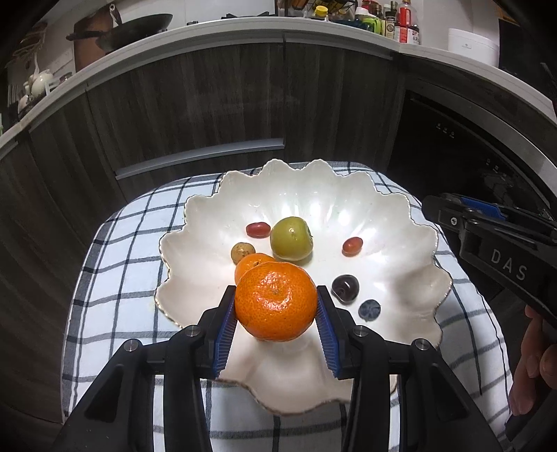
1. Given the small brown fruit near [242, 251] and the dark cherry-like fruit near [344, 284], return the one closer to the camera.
Closer: the dark cherry-like fruit
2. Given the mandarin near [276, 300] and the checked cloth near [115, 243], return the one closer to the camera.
Closer: the mandarin
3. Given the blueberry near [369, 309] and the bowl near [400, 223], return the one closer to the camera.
Closer: the blueberry
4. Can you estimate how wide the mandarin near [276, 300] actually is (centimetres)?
I'd estimate 4.1 cm.
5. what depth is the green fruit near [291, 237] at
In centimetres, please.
That's 21.5 cm.
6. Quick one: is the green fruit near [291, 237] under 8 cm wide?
Yep
